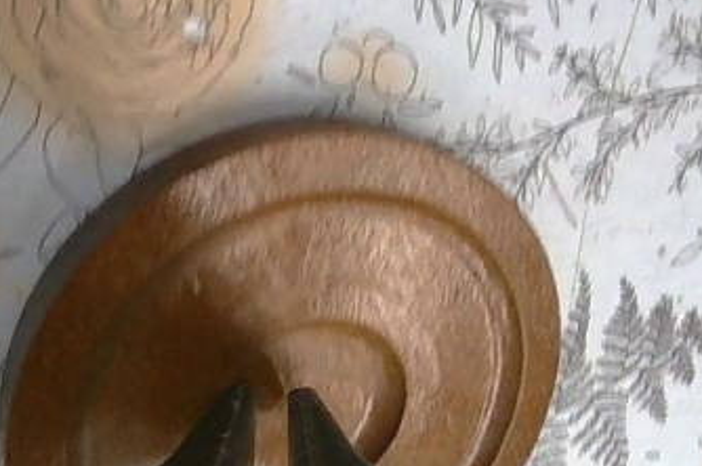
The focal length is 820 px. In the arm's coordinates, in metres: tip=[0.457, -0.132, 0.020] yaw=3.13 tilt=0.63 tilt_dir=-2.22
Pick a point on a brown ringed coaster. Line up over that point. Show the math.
Brown ringed coaster: at (303, 265)
Spot straight below the gripper: (266, 398)
Gap right in the picture ≈ 0.007 m
Gap up in the picture ≈ 0.025 m
Picture right, in the arm's axes = (cos(yaw), sin(yaw)) = (cos(3.13), sin(3.13)) = (-1.000, 0.012)
Picture up, in the arm's axes = (-sin(yaw), cos(yaw)) = (-0.012, -1.000)
Move = gap right × picture right + gap up × picture up = 0.007 × (-1.000, 0.012) + 0.025 × (-0.012, -1.000) = (-0.007, -0.025) m
Goal = tip + move = (0.457, -0.132) + (-0.007, -0.025) = (0.450, -0.157) m
Distance to move = √((-0.007)² + (-0.025)²) = 0.026 m
Lined up before the move (within 0.02 m)? 0.026 ≥ 0.02, so no
